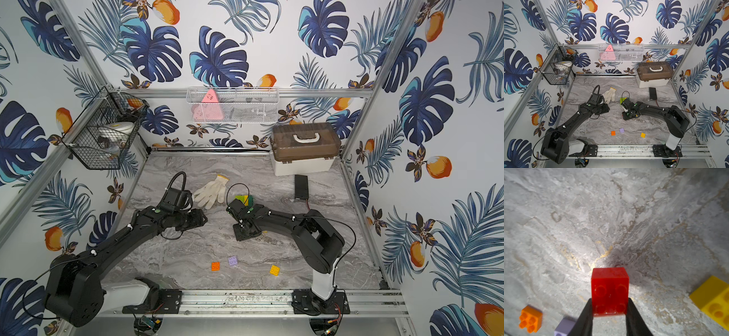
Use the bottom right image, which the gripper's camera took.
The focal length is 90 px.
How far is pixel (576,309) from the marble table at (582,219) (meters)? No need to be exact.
Roughly 0.12 m.
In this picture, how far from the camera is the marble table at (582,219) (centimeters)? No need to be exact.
11 cm.
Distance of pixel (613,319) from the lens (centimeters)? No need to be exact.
Looks like 13 cm.
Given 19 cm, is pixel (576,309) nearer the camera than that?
Yes
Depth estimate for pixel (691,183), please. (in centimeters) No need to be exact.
I'd estimate 9 cm.
